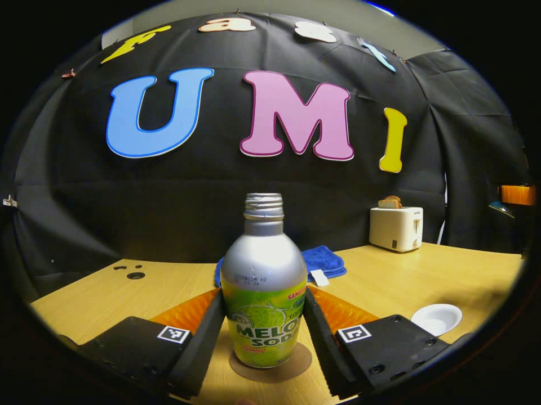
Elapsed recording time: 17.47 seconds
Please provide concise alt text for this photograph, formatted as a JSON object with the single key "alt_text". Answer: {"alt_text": "Fisheye view of a gripper around a silver and green bottle on a wooden table, with large colorful letters on a black backdrop."}
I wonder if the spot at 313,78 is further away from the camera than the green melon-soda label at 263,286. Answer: Yes
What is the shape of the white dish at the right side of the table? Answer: The white dish is round, appearing oval from this angle.
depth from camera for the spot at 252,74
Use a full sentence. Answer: The spot at 252,74 has a depth from the camera of 15.6 in.
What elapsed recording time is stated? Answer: 17.47 seconds
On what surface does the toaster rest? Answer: The toaster rests on the wooden table.
